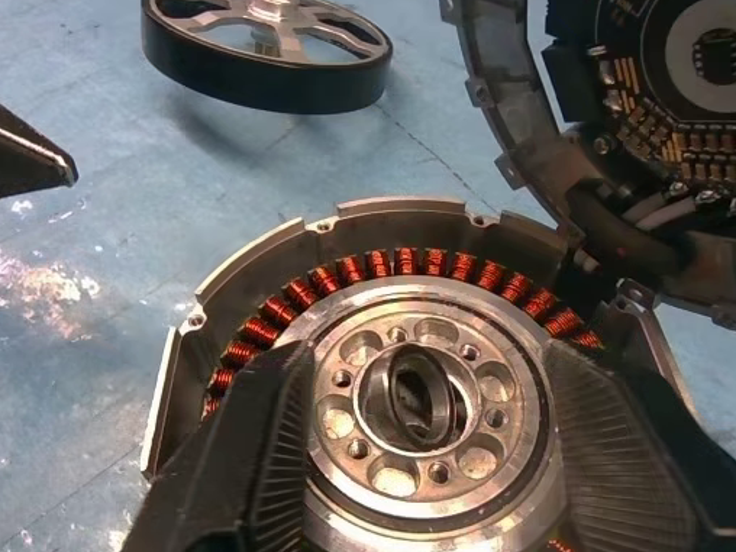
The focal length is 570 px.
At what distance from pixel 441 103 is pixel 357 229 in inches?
4.59

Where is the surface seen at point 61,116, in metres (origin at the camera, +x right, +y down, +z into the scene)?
(-0.113, -0.059, 0.210)

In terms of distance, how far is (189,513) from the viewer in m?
0.061

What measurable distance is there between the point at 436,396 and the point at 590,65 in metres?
0.064

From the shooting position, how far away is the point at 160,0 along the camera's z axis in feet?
0.631

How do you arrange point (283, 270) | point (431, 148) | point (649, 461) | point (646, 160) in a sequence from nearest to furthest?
point (649, 461)
point (646, 160)
point (283, 270)
point (431, 148)

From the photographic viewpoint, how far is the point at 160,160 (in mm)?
195

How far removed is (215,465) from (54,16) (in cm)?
27.4

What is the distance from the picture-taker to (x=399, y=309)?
0.387 ft

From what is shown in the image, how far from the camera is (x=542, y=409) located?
0.103 metres

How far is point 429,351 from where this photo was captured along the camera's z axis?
112mm

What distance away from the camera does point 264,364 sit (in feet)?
0.308

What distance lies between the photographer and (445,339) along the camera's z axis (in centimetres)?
11.7

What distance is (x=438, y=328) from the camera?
0.117 meters

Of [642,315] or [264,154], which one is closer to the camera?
[642,315]

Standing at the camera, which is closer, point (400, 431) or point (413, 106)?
point (400, 431)

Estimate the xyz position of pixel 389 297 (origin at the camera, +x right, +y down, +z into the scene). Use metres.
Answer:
(0.004, 0.005, 0.120)

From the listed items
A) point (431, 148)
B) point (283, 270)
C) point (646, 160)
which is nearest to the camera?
point (646, 160)

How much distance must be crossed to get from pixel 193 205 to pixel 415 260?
0.084 metres

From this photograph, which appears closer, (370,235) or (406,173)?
(370,235)

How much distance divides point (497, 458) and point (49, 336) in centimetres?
11.7

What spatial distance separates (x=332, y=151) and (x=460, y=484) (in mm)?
135

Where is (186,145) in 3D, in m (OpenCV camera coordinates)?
(-0.063, -0.045, 0.200)
